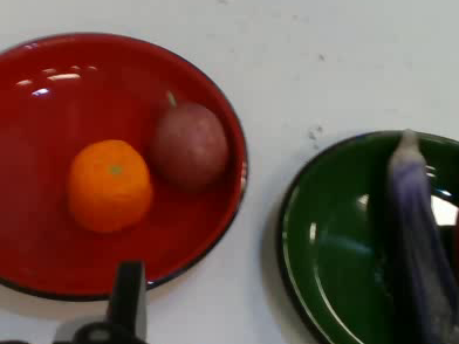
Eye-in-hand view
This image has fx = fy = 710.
With the gripper camera view in mind, would the orange fruit at column 108, row 184 be narrower than 8.2 cm? Answer: yes
With the eggplant at column 420, row 249 as the goal, is the required motion of the orange fruit at column 108, row 184 to the left or to the right in the image? Answer: right
Toward which side of the frame must the orange fruit at column 108, row 184 be moved to get to the green plate at column 327, row 239? Say left or right. Answer: right
